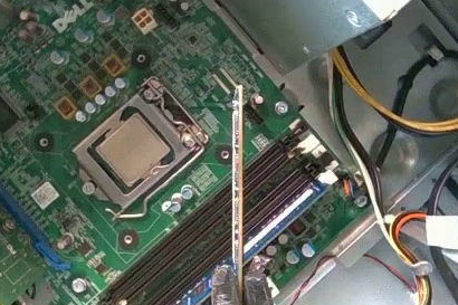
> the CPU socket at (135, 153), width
Something like 7.1 centimetres.
